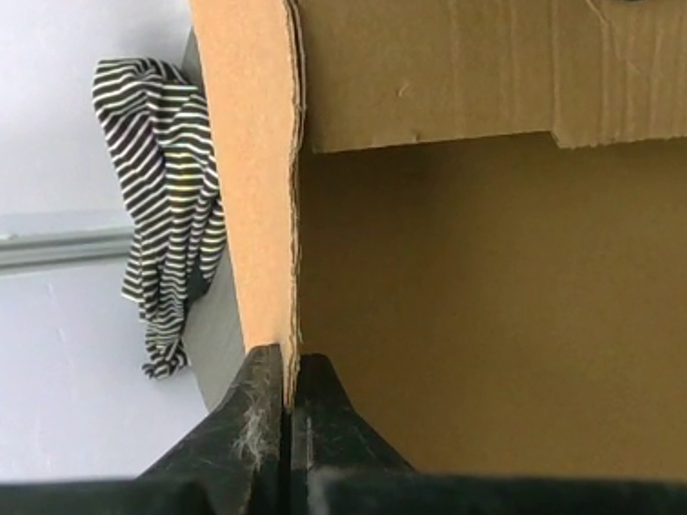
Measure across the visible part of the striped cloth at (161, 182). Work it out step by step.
Real span ≈ 25.1 cm
Edges: (142, 58), (184, 324)
Span in pixels = √((184 - 142)² + (324 - 58)²) = 269 px
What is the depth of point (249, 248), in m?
0.152
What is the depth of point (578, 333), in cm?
21.1
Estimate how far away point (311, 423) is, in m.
0.100
